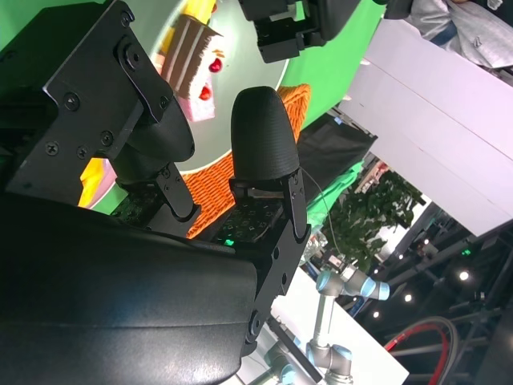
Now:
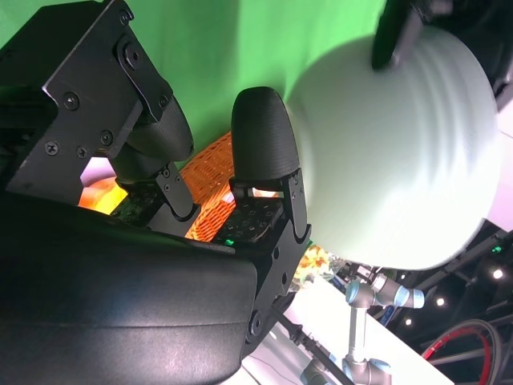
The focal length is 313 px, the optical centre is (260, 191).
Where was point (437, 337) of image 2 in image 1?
[400, 330]
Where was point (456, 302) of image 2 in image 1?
[422, 299]
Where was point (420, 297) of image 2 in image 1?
[386, 289]
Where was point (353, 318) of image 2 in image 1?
[321, 305]
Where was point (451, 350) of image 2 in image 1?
[412, 344]
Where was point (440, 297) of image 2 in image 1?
[408, 294]
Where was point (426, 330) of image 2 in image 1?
[392, 324]
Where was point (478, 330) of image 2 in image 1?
[439, 327]
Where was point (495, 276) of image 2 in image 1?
[461, 277]
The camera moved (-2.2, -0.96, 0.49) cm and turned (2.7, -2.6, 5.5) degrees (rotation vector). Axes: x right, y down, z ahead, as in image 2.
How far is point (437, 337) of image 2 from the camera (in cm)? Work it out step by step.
Match in image 1: (400, 330)
Lens distortion: small
With the camera's turn undone = (400, 330) rotated by (-2.7, 2.6, -5.5) degrees = (435, 336)
Disparity in x = 435 - 437 = -2 px, too small to triangulate
Estimated depth: about 461.0 cm
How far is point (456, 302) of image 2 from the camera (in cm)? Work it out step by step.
Match in image 1: (422, 299)
Lens distortion: small
With the camera's turn undone = (422, 299) rotated by (-2.7, 2.6, -5.5) degrees = (454, 301)
Disparity in x = 454 - 456 = -2 px, too small to triangulate
Estimated depth: about 454.5 cm
